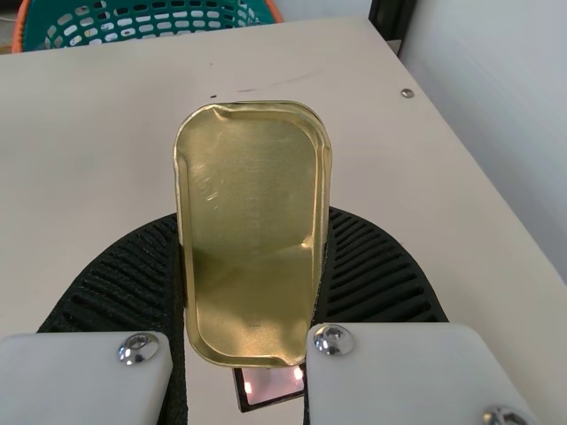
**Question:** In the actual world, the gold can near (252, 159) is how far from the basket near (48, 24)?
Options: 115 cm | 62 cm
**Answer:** 62 cm

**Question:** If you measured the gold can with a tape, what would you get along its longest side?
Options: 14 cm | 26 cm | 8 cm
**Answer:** 8 cm

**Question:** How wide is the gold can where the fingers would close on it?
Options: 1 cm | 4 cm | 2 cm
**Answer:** 4 cm

